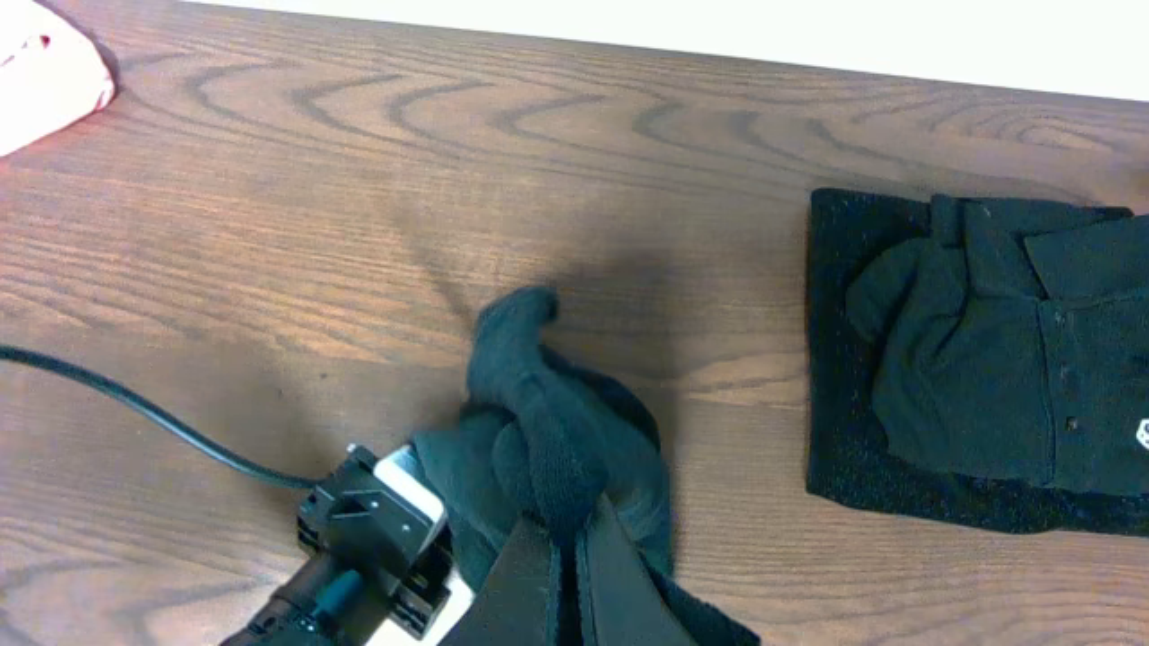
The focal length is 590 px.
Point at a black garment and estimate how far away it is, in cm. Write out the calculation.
Position in the image: (1008, 298)
Edges: (998, 200), (998, 478)
Size in pixels = 478 - 200 = 278 px
Physical size ≈ 21.7 cm
Depth = focal length · physical size / size in pixels = 590 · 21.7 / 278 = 46.1 cm
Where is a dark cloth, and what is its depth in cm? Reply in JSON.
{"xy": [864, 223], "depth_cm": 47.9}
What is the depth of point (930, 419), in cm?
41.0
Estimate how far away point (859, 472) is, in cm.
43.6
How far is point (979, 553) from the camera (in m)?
0.460
